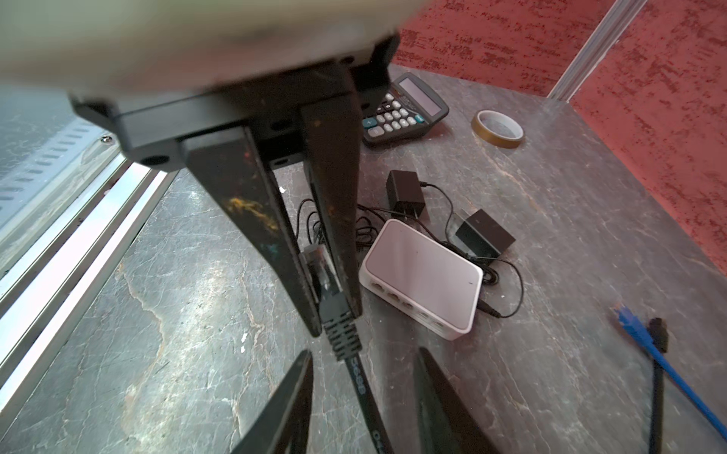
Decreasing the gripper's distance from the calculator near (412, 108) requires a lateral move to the right.
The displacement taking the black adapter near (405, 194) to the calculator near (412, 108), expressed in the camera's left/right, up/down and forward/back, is 33 millimeters to the right, 140 millimeters up and 116 millimeters forward.
